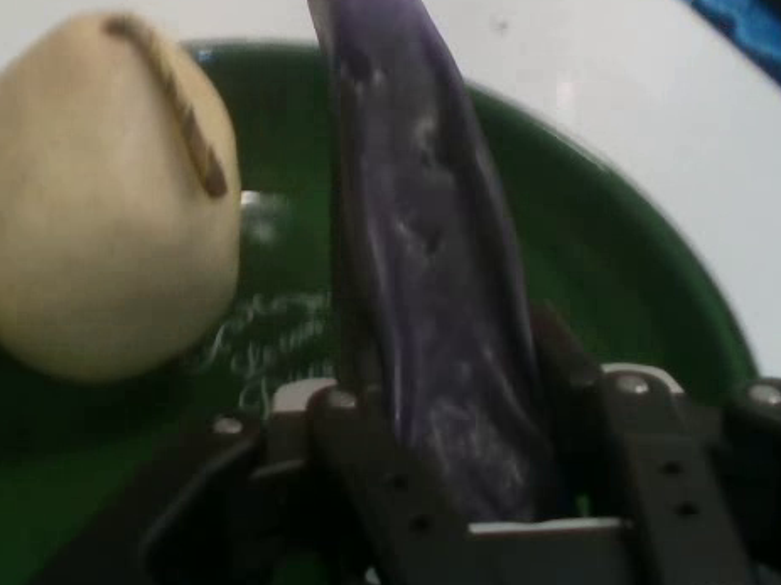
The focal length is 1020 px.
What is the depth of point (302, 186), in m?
0.316
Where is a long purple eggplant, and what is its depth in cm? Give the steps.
Pixel: (425, 248)
Endpoints: (334, 222), (501, 192)
Apparent size = √((501 - 334)² + (222 - 192)²) = 170 px
Physical size ≈ 2.9 cm
Distance = focal length · physical size / apparent size = 1020 · 2.9 / 170 = 17.4 cm
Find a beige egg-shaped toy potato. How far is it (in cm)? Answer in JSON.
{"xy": [100, 186], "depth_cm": 21.3}
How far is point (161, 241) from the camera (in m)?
0.219
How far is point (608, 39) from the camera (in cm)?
40.3
